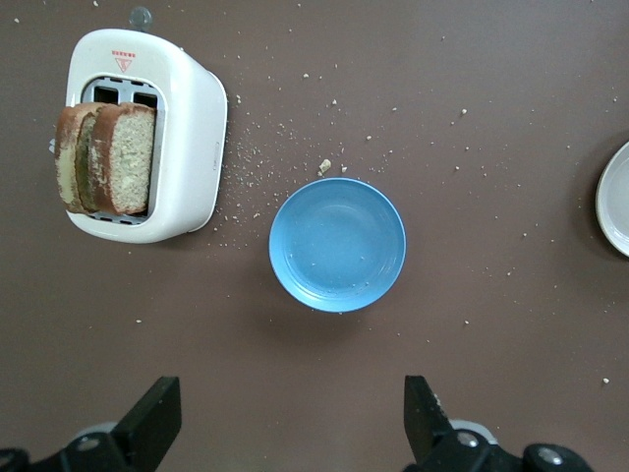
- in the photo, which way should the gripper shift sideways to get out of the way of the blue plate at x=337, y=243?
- Left
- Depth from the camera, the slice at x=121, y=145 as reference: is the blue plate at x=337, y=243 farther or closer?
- Farther
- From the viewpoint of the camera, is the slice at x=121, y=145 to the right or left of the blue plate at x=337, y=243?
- Left
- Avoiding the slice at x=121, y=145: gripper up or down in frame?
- Down
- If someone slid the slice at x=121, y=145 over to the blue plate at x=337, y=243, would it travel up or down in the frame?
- Down
